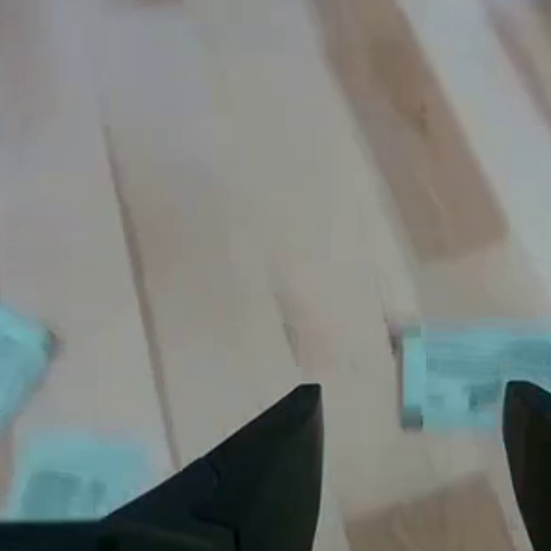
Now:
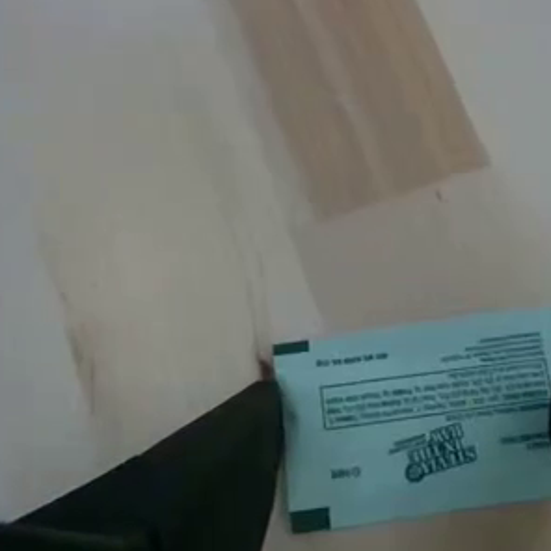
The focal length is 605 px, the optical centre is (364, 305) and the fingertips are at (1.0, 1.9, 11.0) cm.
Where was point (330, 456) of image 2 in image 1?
[428, 388]
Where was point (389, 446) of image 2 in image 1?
[461, 387]
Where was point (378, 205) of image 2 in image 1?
[453, 259]
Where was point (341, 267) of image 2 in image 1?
[434, 291]
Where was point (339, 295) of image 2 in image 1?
[434, 306]
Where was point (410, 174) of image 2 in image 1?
[469, 242]
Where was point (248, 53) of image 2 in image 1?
[378, 172]
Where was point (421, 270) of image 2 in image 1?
[478, 297]
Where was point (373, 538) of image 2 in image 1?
[448, 437]
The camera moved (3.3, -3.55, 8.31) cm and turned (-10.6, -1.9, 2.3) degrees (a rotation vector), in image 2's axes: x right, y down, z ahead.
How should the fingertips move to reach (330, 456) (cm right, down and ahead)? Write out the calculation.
Match in image 1: (428, 388)
Lens distortion: small
Corrected for the turn = (428, 388) rotated by (10.6, 1.9, -2.3) degrees = (449, 273)
Disparity in y = 273 − 456 = -183 px
Pixels from centre = 273 − 305 = -32 px
Depth = (focal length × move down − pixels from centre × move ahead) ÷ disparity = (605 × (-3.55) − (-32) × 8.31) ÷ (-183) = (-2147.75 − (-265.92)) ÷ (-183) = -1881.83 ÷ (-183) = 10.3 cm
Right of the camera = (x − centre x) × depth ÷ focal length = (330 − 364) × 10.3 ÷ 605 = -0.6 cm
Down from the camera = (y − centre y) × depth ÷ focal length = (456 − 305) × 10.3 ÷ 605 = 2.6 cm
Offset = (right, down, depth) − fingertips = (-0.6, 2.6, 10.3) − (1.0, 1.9, 11.0) = (-1.6, 0.7, -0.7) cm
Would closing now pinch that exact spot? yes
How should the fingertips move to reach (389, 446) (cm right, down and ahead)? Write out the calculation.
Match in image 1: (461, 387)
Lens distortion: small
Corrected for the turn = (461, 387) rotated by (10.6, 1.9, -2.3) degrees = (482, 270)
Disparity in y = 270 − 446 = -176 px
Pixels from centre = 270 − 305 = -35 px
Depth = (focal length × move down − pixels from centre × move ahead) ÷ disparity = (605 × (-3.55) − (-35) × 8.31) ÷ (-176) = (-2147.75 − (-290.85)) ÷ (-176) = -1856.9 ÷ (-176) = 10.6 cm
Right of the camera = (x − centre x) × depth ÷ focal length = (389 − 364) × 10.6 ÷ 605 = 0.4 cm
Down from the camera = (y − centre y) × depth ÷ focal length = (446 − 305) × 10.6 ÷ 605 = 2.5 cm
Offset = (right, down, depth) − fingertips = (0.4, 2.5, 10.6) − (1.0, 1.9, 11.0) = (-0.6, 0.6, -0.4) cm
Would closing now pinch that exact spot? yes
